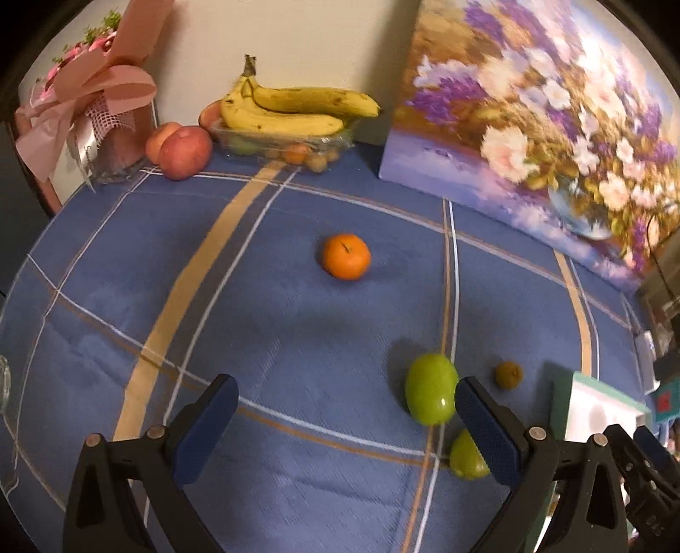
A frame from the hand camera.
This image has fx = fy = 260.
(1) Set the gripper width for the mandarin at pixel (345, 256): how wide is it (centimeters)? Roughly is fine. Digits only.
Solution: 4
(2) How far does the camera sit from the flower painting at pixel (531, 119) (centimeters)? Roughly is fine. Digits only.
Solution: 19
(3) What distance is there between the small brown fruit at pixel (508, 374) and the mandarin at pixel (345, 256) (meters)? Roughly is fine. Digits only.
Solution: 0.17
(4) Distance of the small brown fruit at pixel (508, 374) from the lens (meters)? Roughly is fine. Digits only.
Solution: 0.18
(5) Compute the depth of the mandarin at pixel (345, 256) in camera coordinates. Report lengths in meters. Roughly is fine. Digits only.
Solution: 0.20
